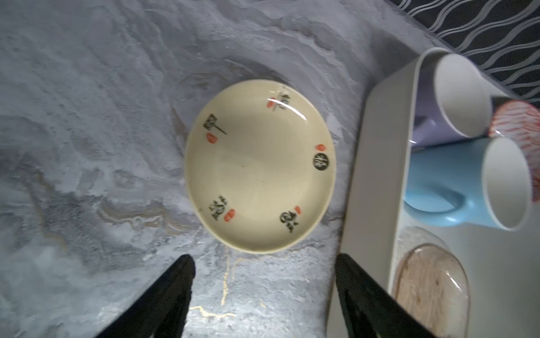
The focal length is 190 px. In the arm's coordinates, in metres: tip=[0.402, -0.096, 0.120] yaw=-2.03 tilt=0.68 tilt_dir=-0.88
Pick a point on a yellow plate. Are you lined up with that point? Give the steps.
Yellow plate: at (260, 167)
Spot straight below the gripper: (236, 233)
Offset right in the image ≈ 0.024 m
Offset up in the image ≈ 0.057 m
Image right, in the arm's axes = (cos(yaw), sin(yaw)) = (cos(-2.03), sin(-2.03)) = (-0.443, -0.896)
Image up, in the arm's axes = (-sin(yaw), cos(yaw)) = (0.896, -0.443)
Move = offset right * image right + offset up * image up = 0.024 * (-0.443, -0.896) + 0.057 * (0.896, -0.443) = (0.040, -0.047) m
Goal = tip + move = (0.402, -0.096) + (0.040, -0.047) = (0.442, -0.143) m
Distance to move = sqrt(0.040^2 + (-0.047)^2) = 0.062 m
Lined up (within 0.02 m)? 0.062 >= 0.02, so no
